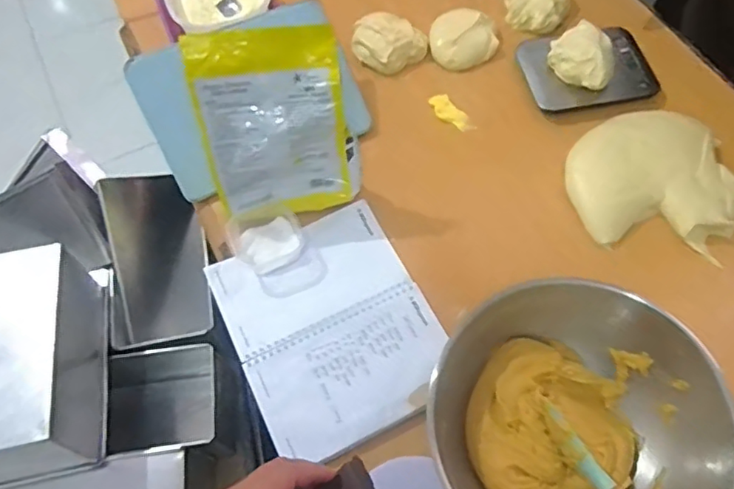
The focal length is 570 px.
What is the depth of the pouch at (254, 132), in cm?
63.4
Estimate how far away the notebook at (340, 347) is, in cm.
63.7
